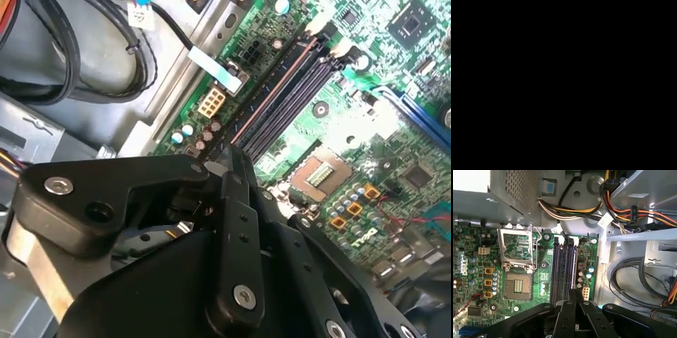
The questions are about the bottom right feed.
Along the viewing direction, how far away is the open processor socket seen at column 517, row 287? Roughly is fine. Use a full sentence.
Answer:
The open processor socket seen at column 517, row 287 lies at roughly 0.21 m from the camera.
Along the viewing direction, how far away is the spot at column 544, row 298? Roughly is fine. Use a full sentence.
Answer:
The spot at column 544, row 298 lies at roughly 0.22 m from the camera.
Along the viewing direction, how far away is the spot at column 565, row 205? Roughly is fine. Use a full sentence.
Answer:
The spot at column 565, row 205 lies at roughly 0.21 m from the camera.
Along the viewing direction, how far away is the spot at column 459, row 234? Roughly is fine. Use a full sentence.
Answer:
The spot at column 459, row 234 lies at roughly 0.20 m from the camera.
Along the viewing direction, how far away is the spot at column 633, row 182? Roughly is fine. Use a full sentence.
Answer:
The spot at column 633, row 182 lies at roughly 0.12 m from the camera.
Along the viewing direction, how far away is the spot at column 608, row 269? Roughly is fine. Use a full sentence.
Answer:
The spot at column 608, row 269 lies at roughly 0.23 m from the camera.
